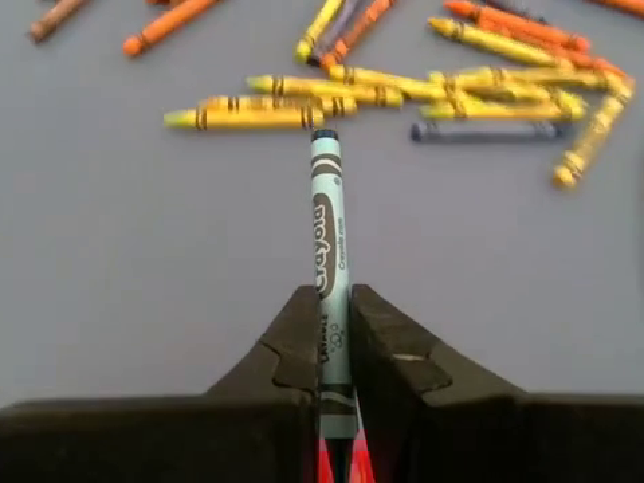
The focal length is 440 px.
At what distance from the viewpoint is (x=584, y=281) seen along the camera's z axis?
0.23m

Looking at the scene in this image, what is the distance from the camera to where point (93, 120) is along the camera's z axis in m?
0.25

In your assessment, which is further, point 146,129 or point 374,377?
point 146,129

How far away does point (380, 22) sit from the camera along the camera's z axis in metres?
0.28

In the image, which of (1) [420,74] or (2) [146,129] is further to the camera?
(1) [420,74]

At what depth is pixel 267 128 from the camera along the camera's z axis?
9.93 inches

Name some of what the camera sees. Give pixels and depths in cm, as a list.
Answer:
- pale blue crayon (325, 230): 10.8 cm

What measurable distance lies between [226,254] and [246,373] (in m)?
0.17

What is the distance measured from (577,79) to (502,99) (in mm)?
47

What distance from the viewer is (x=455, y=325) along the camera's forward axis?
219mm

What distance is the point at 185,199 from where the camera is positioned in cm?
23.4

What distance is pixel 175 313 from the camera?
0.699ft

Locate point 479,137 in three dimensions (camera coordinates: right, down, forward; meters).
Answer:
(0.089, -0.059, 0.256)

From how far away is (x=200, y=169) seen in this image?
0.24 meters

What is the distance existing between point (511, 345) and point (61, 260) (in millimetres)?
231

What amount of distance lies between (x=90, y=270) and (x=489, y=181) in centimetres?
21.9

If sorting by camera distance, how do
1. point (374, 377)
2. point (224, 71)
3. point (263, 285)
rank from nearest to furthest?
point (374, 377) → point (263, 285) → point (224, 71)

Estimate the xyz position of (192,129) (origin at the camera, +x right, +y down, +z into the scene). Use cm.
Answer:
(-7.6, -6.5, 24.9)
